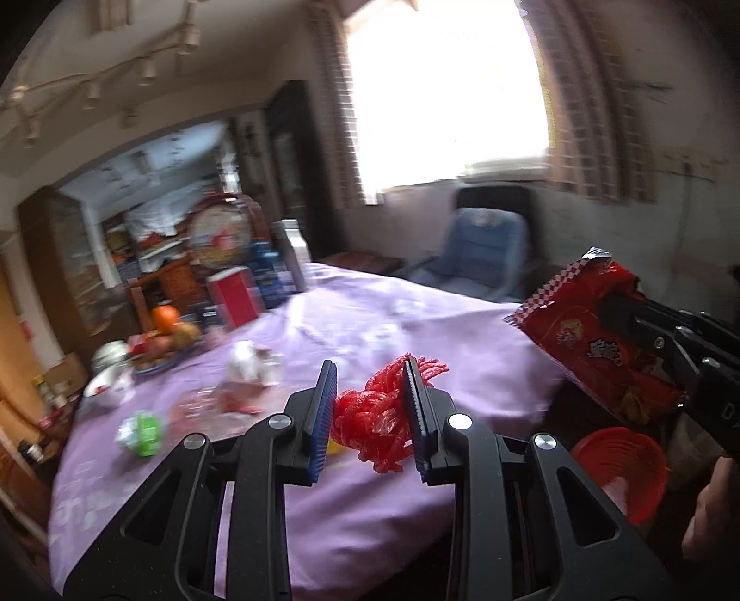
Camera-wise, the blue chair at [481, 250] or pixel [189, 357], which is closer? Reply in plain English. Comparing the blue chair at [481, 250] with pixel [189, 357], the nearer to the camera is pixel [189, 357].
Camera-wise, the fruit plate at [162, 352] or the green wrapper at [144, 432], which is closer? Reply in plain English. Comparing the fruit plate at [162, 352] with the green wrapper at [144, 432], the nearer to the camera is the green wrapper.
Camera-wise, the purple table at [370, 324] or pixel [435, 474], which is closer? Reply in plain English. Comparing the purple table at [370, 324] with pixel [435, 474], the nearer to the camera is pixel [435, 474].
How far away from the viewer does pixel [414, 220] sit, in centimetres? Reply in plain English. Pixel [414, 220] has a depth from the camera of 153.3 cm.
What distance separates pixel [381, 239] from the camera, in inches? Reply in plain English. Pixel [381, 239] has a depth from the camera of 71.5 in.
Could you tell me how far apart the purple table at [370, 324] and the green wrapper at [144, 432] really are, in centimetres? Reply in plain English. The green wrapper at [144, 432] lies at a distance from the purple table at [370, 324] of about 45.3 cm.
